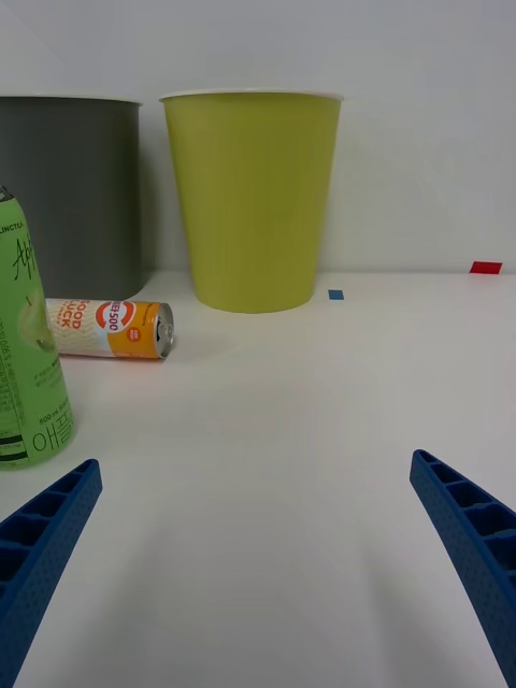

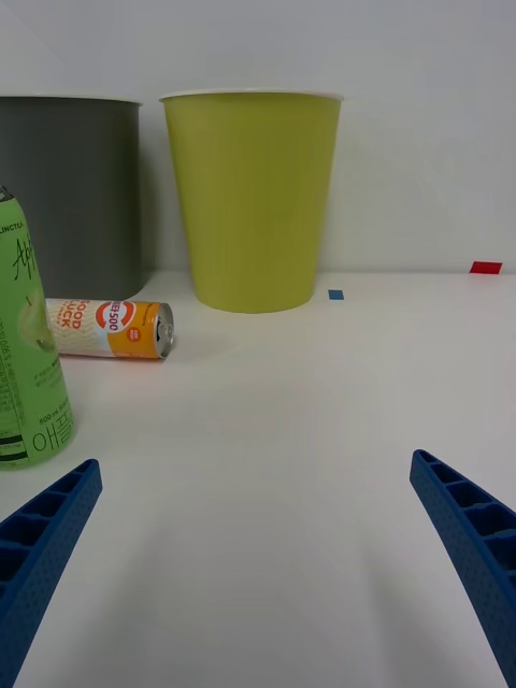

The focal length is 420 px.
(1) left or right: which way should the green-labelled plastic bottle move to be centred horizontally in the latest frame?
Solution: right
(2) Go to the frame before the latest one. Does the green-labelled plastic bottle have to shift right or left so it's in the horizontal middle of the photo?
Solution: right
